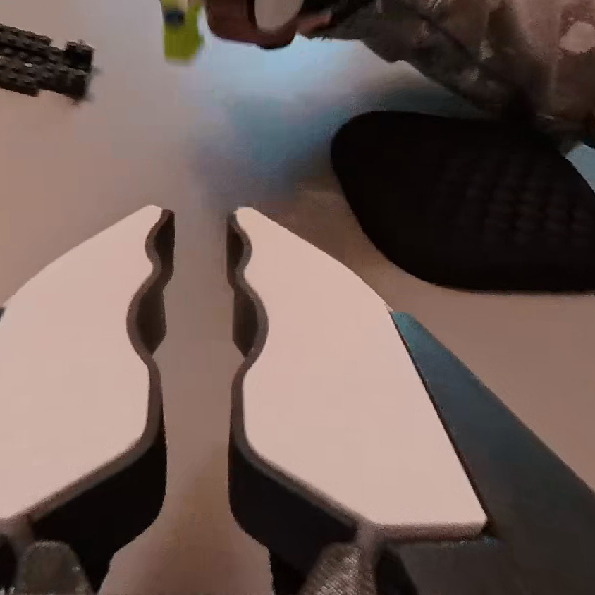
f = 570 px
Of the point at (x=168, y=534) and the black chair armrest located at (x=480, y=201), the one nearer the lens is the point at (x=168, y=534).
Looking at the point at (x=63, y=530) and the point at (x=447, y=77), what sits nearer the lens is the point at (x=63, y=530).
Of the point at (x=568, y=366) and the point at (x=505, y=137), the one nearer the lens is the point at (x=568, y=366).
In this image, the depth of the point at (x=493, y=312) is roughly 12.5 inches.
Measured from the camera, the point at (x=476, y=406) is 3.3 inches away.
